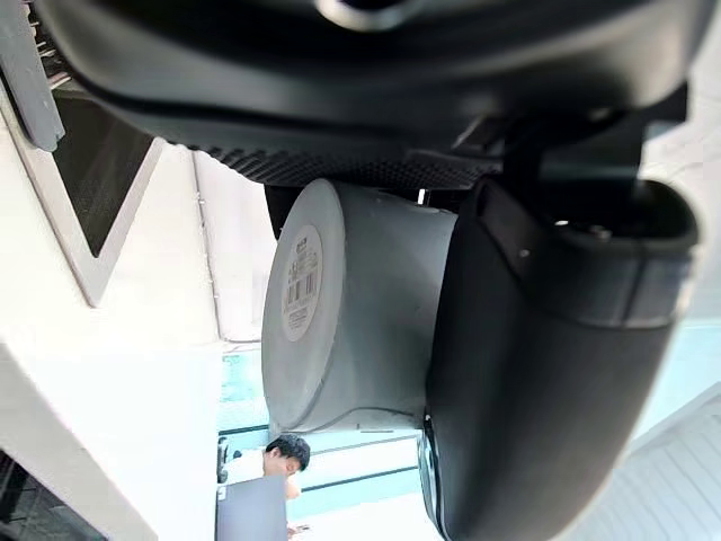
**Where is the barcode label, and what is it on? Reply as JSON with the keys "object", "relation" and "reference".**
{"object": "barcode label", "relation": "on", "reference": "flat round end of the pale grey object"}

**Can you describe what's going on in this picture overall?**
Black gripper parts fill the top and right of the view, with a pale grey, round-ended object right beside them. In the background, a dark-haired person is looking down near a grey panel in a bright room with white surfaces. The scene appears tilted, and parts of it are overexposed.

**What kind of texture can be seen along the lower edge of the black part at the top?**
It has a bumpy, ridged texture made of small repeating raised shapes.

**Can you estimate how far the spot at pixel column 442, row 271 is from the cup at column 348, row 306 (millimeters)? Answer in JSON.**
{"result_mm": 25}

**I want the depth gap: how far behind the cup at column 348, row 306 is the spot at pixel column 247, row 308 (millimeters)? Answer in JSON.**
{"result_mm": 844}

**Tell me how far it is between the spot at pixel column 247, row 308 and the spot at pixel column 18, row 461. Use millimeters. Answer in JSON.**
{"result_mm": 736}

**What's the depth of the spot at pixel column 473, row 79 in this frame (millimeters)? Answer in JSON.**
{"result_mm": 43}

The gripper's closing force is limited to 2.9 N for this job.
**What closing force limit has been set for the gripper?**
The gripper's closing force limit is 2.9 N.

